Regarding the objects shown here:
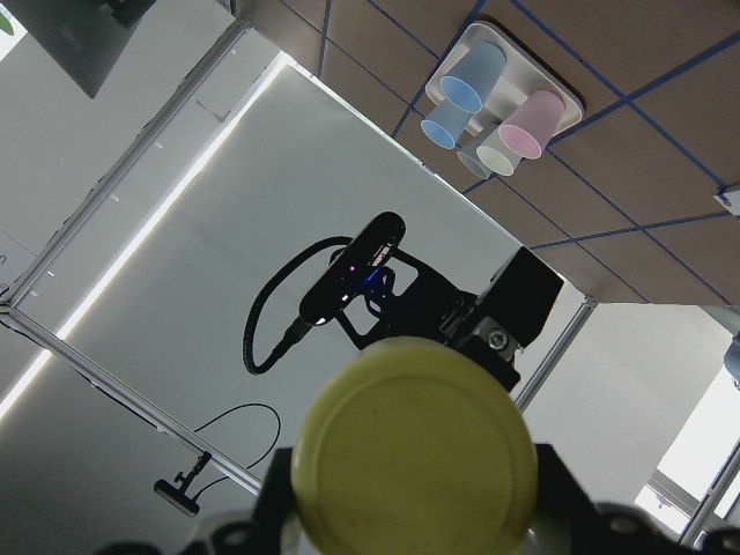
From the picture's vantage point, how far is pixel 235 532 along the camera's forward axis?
10.9 cm

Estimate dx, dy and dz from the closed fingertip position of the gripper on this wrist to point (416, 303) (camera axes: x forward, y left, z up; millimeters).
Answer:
(144, -13, 43)

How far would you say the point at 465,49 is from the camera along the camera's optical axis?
33.88 inches

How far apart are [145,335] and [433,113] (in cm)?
190.5

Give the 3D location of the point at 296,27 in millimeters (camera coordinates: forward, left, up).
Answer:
(1202, 170, 560)

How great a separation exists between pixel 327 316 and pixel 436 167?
3.689 ft

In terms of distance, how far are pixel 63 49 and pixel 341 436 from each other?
1.226 meters

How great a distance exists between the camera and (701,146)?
0.716 m

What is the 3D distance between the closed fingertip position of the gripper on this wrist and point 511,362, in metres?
0.069

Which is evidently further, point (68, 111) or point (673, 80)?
point (68, 111)

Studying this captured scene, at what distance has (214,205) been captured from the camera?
244.8 centimetres

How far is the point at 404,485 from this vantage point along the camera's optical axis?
4.95 inches

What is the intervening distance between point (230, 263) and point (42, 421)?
105.8 centimetres

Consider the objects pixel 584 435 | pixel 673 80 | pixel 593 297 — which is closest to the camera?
pixel 673 80

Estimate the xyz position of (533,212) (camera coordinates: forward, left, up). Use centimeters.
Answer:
(123.9, -37.1, 15.1)

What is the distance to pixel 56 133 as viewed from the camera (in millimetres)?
2396

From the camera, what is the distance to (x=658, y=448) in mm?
2713

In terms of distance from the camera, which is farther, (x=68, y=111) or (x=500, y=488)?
(x=68, y=111)

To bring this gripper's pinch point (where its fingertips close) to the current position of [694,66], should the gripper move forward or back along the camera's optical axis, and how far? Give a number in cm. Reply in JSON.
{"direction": "forward", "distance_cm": 45.3}

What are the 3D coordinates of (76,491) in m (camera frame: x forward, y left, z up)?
(2.353, 1.299, -0.942)

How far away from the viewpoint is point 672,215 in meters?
0.896

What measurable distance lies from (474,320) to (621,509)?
0.357ft

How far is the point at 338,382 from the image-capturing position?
0.131 metres

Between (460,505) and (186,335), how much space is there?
2.467 metres

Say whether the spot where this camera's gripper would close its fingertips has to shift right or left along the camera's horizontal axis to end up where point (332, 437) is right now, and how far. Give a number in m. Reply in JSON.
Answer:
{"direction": "left", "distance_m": 0.021}

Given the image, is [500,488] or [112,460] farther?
[112,460]

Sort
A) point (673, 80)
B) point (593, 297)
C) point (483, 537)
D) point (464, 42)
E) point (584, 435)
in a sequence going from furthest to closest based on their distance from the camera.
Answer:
1. point (584, 435)
2. point (593, 297)
3. point (464, 42)
4. point (673, 80)
5. point (483, 537)
